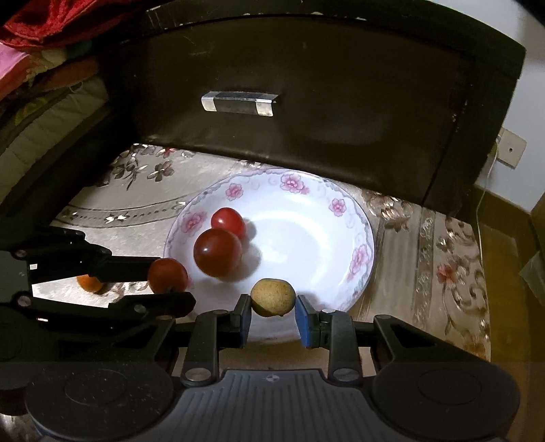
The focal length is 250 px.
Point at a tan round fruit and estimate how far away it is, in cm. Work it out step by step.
Pixel: (273, 296)
Endpoints: (273, 278), (273, 316)
Size in pixels = 316 - 278 = 38 px
True size ~ 2.2 cm
Distance = focal length * true size / size in pixels = 250 * 2.2 / 38 = 14.5 cm
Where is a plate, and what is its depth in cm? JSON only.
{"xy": [309, 237], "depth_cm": 23.9}
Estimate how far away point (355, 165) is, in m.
0.262
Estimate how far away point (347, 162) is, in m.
0.265
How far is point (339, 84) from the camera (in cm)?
19.9
